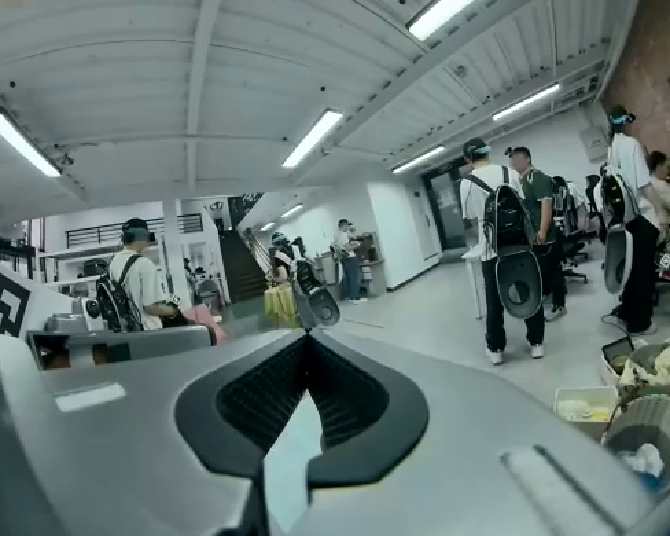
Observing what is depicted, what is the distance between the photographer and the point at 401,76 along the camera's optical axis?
1.701m

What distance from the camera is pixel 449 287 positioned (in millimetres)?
3622

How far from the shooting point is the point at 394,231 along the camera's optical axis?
4.548m

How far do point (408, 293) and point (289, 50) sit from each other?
408.6 cm

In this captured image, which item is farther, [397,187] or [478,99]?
[397,187]

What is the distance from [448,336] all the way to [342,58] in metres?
3.071

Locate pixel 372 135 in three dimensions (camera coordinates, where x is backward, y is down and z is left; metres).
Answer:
(-3.143, -2.267, -0.709)

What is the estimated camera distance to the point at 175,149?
2000 mm

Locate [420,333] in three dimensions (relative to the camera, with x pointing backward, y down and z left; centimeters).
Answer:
(-245.9, 80.1, -103.3)

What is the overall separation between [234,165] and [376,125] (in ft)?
8.167

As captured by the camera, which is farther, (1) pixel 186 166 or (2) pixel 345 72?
(1) pixel 186 166

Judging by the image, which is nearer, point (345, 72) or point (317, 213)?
point (345, 72)

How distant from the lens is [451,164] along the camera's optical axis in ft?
14.791

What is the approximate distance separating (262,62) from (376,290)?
4105 millimetres

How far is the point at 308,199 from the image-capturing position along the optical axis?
17.109ft

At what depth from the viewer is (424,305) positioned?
10.554 ft

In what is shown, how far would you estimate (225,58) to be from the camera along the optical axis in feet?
3.370

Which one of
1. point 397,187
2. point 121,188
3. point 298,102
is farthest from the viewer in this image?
point 397,187

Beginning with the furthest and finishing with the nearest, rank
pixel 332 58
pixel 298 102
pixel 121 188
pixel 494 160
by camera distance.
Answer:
pixel 494 160
pixel 121 188
pixel 298 102
pixel 332 58

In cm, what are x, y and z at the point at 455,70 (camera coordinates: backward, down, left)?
(-172.5, -235.3, -161.0)

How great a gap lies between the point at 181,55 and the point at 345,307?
433.3 cm

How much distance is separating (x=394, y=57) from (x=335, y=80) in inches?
26.78

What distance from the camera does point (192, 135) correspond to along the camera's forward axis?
1.671 meters
